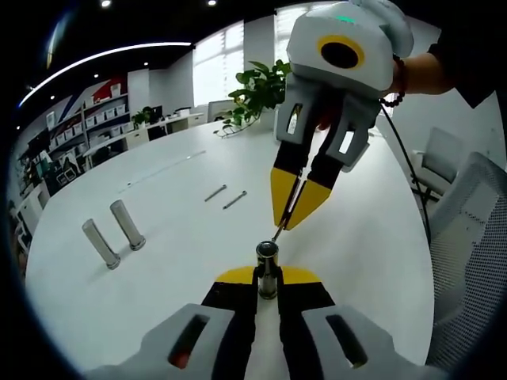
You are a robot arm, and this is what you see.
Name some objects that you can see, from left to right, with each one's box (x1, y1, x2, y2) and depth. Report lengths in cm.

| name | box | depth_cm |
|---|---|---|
| green potted plant | [132, 107, 151, 128] | 233.4 |
| gray mesh office chair | [208, 100, 235, 123] | 185.3 |
| green potted plant | [221, 59, 291, 137] | 64.0 |

